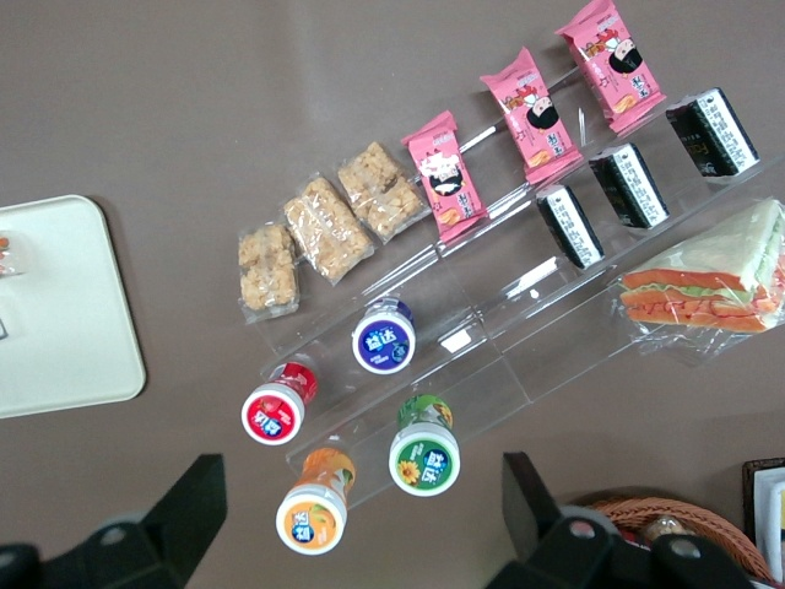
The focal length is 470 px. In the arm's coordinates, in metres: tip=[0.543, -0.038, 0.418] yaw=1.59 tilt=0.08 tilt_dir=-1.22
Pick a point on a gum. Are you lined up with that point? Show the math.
Gum: at (426, 448)
Going straight down, the gripper lands at: (419, 284)
Error right in the image ≈ 0.013 m
Error up in the image ≈ -0.095 m
Image right, in the arm's axes = (cos(yaw), sin(yaw)) = (cos(1.59), sin(1.59)) = (-0.019, 1.000)
Image up, in the arm's axes = (-sin(yaw), cos(yaw)) = (-1.000, -0.019)
Move = error right × image right + error up × image up = 0.013 × (-0.019, 1.000) + (-0.095) × (-1.000, -0.019) = (0.095, 0.015) m
New position = tip + move = (0.543, -0.038) + (0.095, 0.015) = (0.638, -0.023) m
Distance to move = √(0.095² + 0.015²) = 0.096 m
Lined up (within 0.02 m)? 0.096 ≥ 0.02, so no
